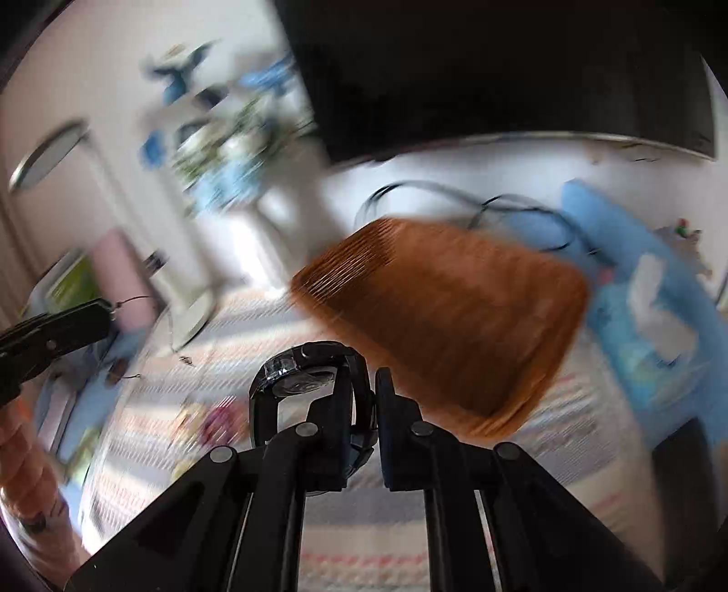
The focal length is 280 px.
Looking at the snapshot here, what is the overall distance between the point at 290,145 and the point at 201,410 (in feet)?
1.238

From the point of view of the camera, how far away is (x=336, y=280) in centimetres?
35.6

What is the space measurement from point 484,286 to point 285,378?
253mm

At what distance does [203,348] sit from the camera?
394 mm

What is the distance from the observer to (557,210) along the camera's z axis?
1.347ft

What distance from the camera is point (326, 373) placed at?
122mm

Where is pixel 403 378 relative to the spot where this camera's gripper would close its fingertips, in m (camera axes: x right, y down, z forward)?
(0.027, 0.015, 0.060)

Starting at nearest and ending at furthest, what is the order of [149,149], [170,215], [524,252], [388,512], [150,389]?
[388,512], [524,252], [149,149], [150,389], [170,215]

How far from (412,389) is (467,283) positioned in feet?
0.593

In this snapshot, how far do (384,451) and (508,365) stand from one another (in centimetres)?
19.2

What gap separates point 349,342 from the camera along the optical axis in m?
0.232

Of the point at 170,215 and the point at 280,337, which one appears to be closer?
the point at 280,337

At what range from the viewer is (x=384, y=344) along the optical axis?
285 mm

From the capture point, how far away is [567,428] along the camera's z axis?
0.170 m

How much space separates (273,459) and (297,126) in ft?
1.378

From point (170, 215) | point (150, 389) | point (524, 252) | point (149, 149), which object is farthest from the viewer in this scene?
point (170, 215)

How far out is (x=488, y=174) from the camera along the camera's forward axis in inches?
15.68

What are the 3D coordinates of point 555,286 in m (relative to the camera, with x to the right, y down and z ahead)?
(0.187, -0.017, 0.226)

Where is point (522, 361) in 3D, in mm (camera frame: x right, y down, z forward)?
(144, 52, 220)

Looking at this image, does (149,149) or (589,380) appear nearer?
(589,380)

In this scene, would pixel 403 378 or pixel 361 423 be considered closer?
pixel 361 423

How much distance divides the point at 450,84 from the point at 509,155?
199mm

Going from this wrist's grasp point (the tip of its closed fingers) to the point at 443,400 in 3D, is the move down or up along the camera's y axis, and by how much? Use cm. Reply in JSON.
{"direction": "down", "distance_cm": 2.6}

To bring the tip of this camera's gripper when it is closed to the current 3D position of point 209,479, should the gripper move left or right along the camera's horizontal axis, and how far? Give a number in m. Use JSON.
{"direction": "left", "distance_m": 0.042}

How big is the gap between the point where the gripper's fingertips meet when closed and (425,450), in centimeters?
5.9

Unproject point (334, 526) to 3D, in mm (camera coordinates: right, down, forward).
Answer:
(-22, 178, 172)

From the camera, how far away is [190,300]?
1.571ft
